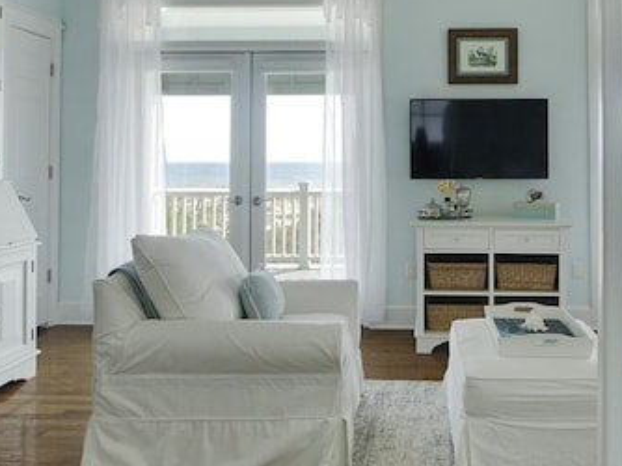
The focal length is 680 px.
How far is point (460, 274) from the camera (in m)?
4.164
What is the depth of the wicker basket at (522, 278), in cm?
412.5
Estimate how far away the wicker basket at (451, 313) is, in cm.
412.5
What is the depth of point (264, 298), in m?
2.662
